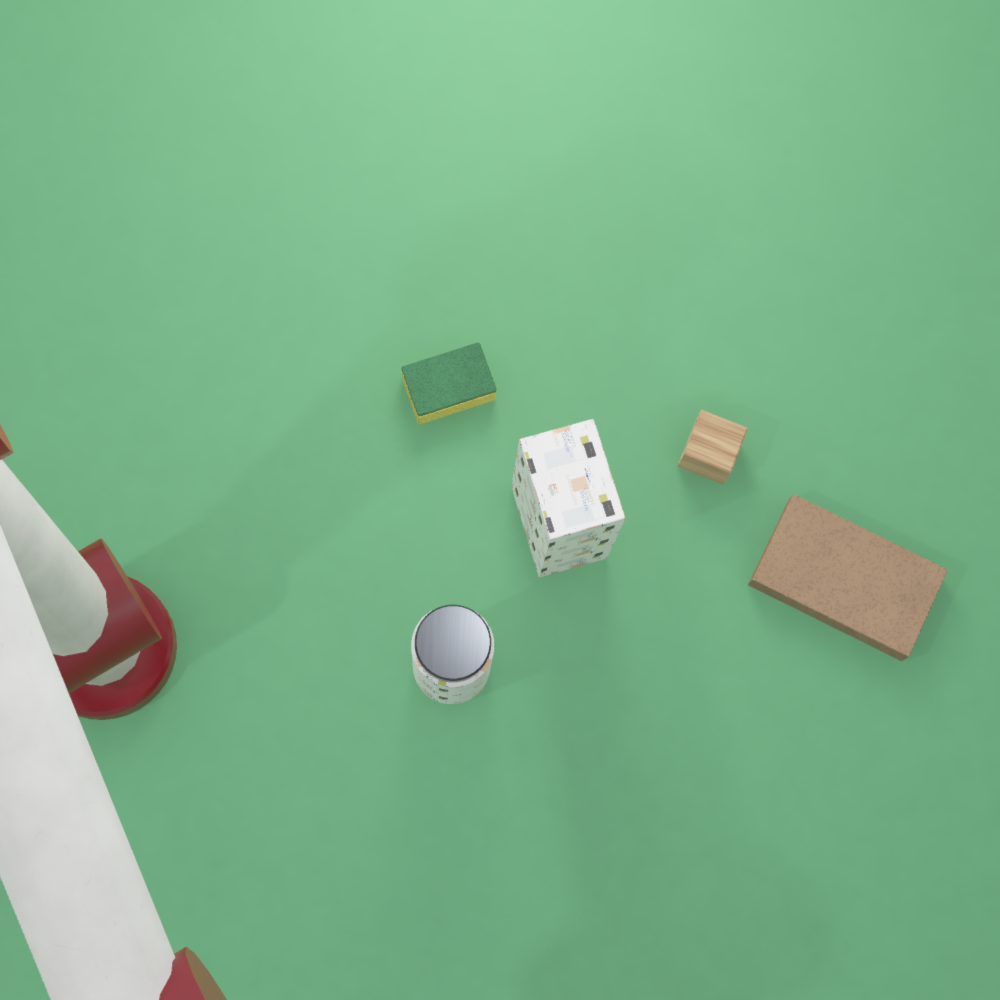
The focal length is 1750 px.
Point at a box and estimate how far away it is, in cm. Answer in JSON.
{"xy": [848, 577], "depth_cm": 175.8}
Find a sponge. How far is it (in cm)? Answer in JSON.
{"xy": [448, 383], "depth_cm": 178.8}
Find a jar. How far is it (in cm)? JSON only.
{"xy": [452, 653], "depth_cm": 160.4}
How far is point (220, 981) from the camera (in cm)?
167.1
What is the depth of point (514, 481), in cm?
175.7
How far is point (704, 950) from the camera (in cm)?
169.5
